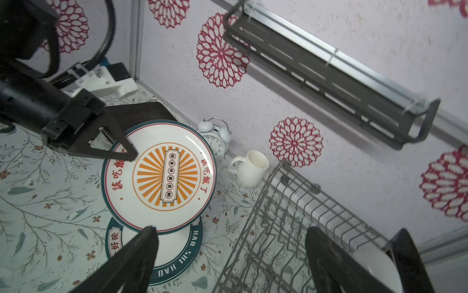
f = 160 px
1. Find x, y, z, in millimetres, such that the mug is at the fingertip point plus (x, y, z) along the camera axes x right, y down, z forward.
60, 27, 421
